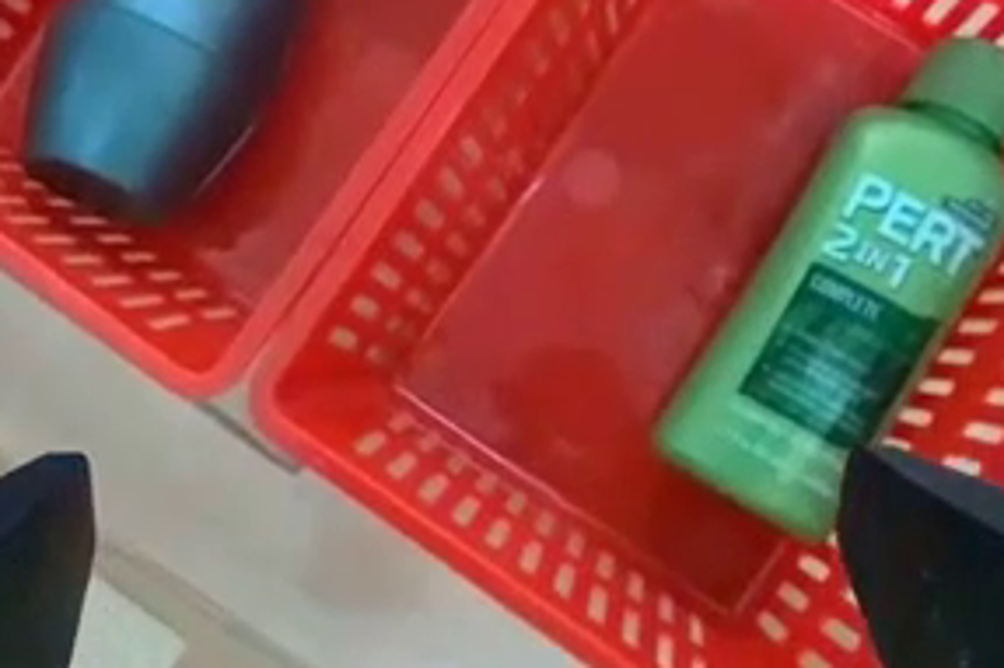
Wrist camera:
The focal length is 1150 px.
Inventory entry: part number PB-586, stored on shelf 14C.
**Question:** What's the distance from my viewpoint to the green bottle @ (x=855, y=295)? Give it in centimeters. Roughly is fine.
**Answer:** 21

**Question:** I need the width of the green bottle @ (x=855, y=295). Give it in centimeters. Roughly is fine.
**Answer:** 3

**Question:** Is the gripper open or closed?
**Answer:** The gripper is open.

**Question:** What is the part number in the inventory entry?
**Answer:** PB-586

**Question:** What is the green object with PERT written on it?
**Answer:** It is a bottle of Pert 2 in 1.

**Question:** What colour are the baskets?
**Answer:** The baskets are red.

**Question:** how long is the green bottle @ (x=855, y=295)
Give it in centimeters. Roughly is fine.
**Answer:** 10

